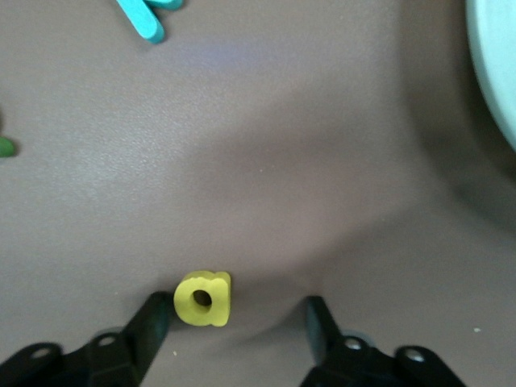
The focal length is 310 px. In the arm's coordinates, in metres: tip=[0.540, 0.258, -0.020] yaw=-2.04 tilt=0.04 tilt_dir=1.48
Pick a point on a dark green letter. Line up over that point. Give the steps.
Dark green letter: at (5, 147)
Where the gripper would land: (239, 308)
Gap right in the picture ≈ -0.099 m
Gap up in the picture ≈ 0.084 m
Picture right, in the arm's axes = (cos(yaw), sin(yaw)) = (cos(-2.04), sin(-2.04)) = (-0.452, -0.892)
Picture up, in the arm's axes = (-sin(yaw), cos(yaw)) = (0.892, -0.452)
Move = gap right × picture right + gap up × picture up = -0.099 × (-0.452, -0.892) + 0.084 × (0.892, -0.452) = (0.120, 0.050) m
New position = tip + move = (0.540, 0.258) + (0.120, 0.050) = (0.660, 0.308) m
Distance to move = √(0.120² + 0.050²) = 0.130 m
Already lined up (within 0.02 m)? 0.130 ≥ 0.02, so no
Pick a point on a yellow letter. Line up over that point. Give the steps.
Yellow letter: at (203, 298)
Where the gripper would land: (239, 308)
Gap right in the picture ≈ -0.016 m
Gap up in the picture ≈ 0.012 m
Picture right, in the arm's axes = (cos(yaw), sin(yaw)) = (cos(-2.04), sin(-2.04)) = (-0.452, -0.892)
Picture up, in the arm's axes = (-sin(yaw), cos(yaw)) = (0.892, -0.452)
Move = gap right × picture right + gap up × picture up = -0.016 × (-0.452, -0.892) + 0.012 × (0.892, -0.452) = (0.018, 0.009) m
New position = tip + move = (0.540, 0.258) + (0.018, 0.009) = (0.558, 0.267) m
Distance to move = √(0.018² + 0.009²) = 0.02012 m
Already lined up (within 0.02 m)? 0.02012 ≥ 0.02, so no
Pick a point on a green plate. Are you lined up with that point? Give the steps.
Green plate: at (496, 64)
Where the gripper would land: (239, 308)
Gap right in the picture ≈ 0.093 m
Gap up in the picture ≈ 0.109 m
Picture right, in the arm's axes = (cos(yaw), sin(yaw)) = (cos(-2.04), sin(-2.04)) = (-0.452, -0.892)
Picture up, in the arm's axes = (-sin(yaw), cos(yaw)) = (0.892, -0.452)
Move = gap right × picture right + gap up × picture up = 0.093 × (-0.452, -0.892) + 0.109 × (0.892, -0.452) = (0.055, -0.132) m
New position = tip + move = (0.540, 0.258) + (0.055, -0.132) = (0.595, 0.126) m
Distance to move = √(0.055² + (-0.132)²) = 0.143 m
Lined up (within 0.02 m)? 0.143 ≥ 0.02, so no
